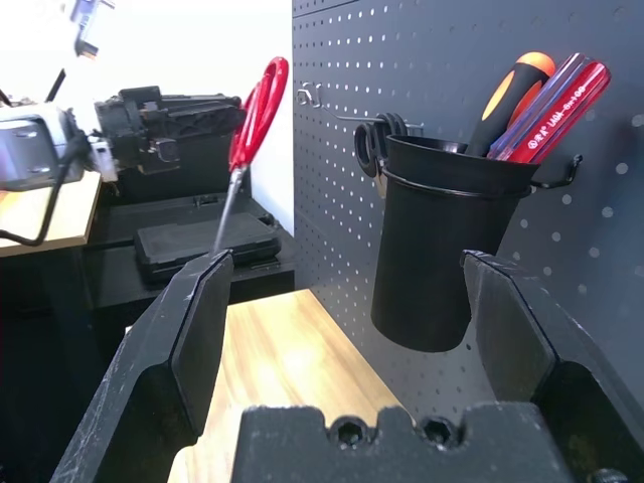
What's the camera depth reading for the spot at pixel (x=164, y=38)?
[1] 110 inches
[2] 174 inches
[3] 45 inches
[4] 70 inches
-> 3
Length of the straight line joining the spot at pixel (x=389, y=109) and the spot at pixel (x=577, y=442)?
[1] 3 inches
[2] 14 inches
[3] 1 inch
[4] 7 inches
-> 2
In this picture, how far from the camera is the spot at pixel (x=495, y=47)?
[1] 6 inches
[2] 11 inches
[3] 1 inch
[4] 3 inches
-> 2
